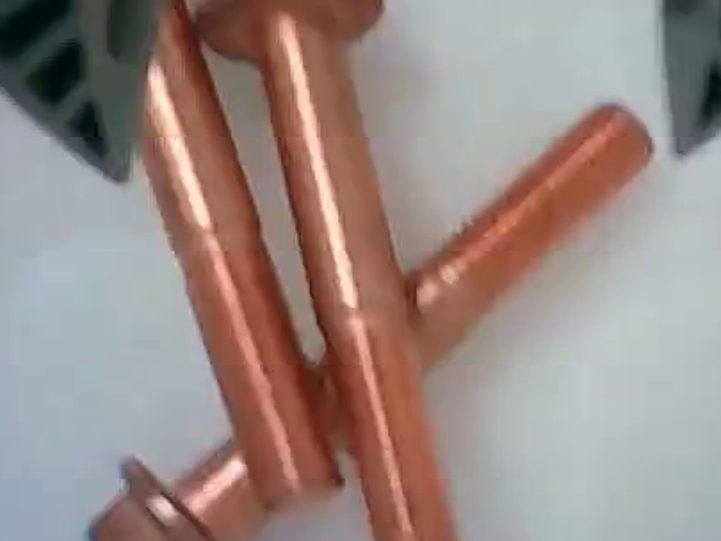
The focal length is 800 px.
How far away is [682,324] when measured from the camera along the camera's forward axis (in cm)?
18.4

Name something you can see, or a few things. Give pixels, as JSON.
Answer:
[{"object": "crossed bolts", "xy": [355, 292]}]

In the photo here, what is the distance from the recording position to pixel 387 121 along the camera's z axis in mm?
173

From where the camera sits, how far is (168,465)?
0.18m

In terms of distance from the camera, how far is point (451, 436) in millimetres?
187

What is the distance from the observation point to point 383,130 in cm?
17.3
